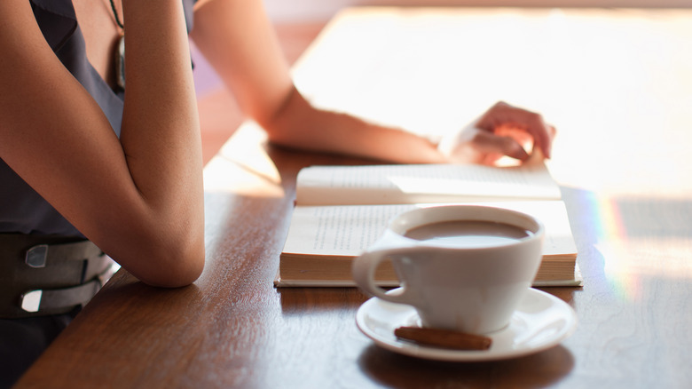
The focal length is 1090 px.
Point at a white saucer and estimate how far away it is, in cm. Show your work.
Location: (507, 342)
Edge pixels: (361, 329), (576, 326)
Size in the image = sqrt((576 - 361)^2 + (329 - 326)^2) = 215 px
Physical size ≈ 14.2 cm
Distance from the camera = focal length * physical size / size in the image = 1090 * 14.2 / 215 = 72.0 cm
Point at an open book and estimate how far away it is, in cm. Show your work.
Location: (403, 188)
Edge pixels: (291, 223), (562, 204)
Size in the image = sqrt((562 - 291)^2 + (223 - 204)^2) = 272 px
Physical size ≈ 24.4 cm
Distance from the camera = focal length * physical size / size in the image = 1090 * 24.4 / 272 = 97.8 cm
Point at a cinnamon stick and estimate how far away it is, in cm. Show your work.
Location: (444, 338)
Edge pixels: (394, 331), (491, 343)
Size in the image = sqrt((491 - 394)^2 + (343 - 331)^2) = 98 px
Physical size ≈ 6.3 cm
Distance from the camera = focal length * physical size / size in the image = 1090 * 6.3 / 98 = 70.1 cm
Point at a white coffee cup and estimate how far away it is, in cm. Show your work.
Location: (458, 264)
Edge pixels: (353, 269), (539, 260)
Size in the image = sqrt((539 - 353)^2 + (269 - 260)^2) = 186 px
Physical size ≈ 11.8 cm
Distance from the camera = focal length * physical size / size in the image = 1090 * 11.8 / 186 = 69.2 cm
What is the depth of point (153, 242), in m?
0.851
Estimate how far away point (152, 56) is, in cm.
90.1
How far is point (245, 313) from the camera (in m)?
0.794
